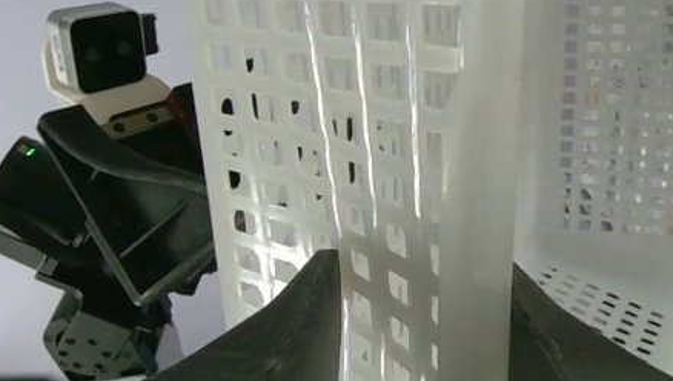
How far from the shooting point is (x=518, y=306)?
0.103 m

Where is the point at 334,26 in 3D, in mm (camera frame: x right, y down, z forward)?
(0, -31, 128)

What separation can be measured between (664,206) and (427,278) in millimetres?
338

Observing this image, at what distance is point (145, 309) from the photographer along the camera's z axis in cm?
46.1

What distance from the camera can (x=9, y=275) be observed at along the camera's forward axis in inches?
35.92

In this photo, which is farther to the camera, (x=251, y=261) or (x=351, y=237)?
(x=251, y=261)

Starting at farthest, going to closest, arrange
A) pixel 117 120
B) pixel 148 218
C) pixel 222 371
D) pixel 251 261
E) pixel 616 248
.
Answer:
pixel 616 248 > pixel 117 120 > pixel 148 218 > pixel 251 261 > pixel 222 371

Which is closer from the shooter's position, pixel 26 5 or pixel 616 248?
pixel 616 248

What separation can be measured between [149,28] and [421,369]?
32.0cm

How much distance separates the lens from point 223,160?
182 millimetres

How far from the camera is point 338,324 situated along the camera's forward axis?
0.129m

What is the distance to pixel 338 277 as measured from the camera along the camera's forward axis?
130mm

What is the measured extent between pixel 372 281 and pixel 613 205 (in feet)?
1.036

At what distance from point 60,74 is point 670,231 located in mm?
369

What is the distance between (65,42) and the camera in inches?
14.08

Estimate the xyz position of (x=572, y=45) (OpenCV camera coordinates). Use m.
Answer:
(0.137, -0.084, 0.369)

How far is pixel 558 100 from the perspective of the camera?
0.384m

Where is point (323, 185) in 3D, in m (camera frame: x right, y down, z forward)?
(-0.002, -0.001, 0.143)

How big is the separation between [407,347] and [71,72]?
29.6cm

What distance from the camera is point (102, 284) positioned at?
0.441m

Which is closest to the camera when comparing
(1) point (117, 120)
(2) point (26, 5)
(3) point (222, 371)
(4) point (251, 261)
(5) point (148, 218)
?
(3) point (222, 371)

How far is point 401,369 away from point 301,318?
3.7cm

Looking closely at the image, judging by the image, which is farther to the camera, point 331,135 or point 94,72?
point 94,72
